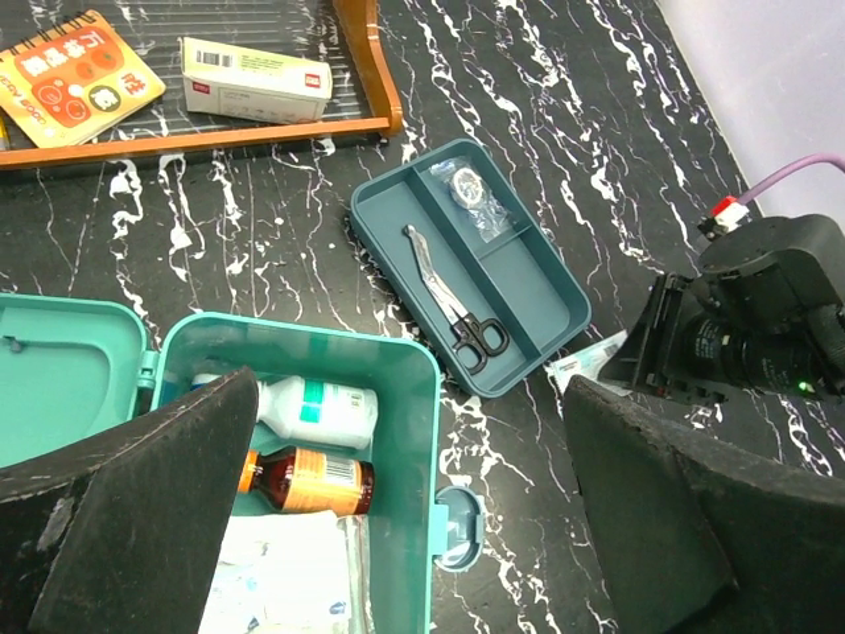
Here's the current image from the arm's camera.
Operator: The white bottle seen at (309, 410): nearer than 10 cm to the end effector's fingertips? (yes/no)
Robot: No
Operator: gripper to the teal tray seen at (511, 278): go left or go right?
Robot: Right
Operator: Determine the axial distance between the fingertips and the teal tray seen at (511, 278). No need to be exact.
Robot: About 27 cm
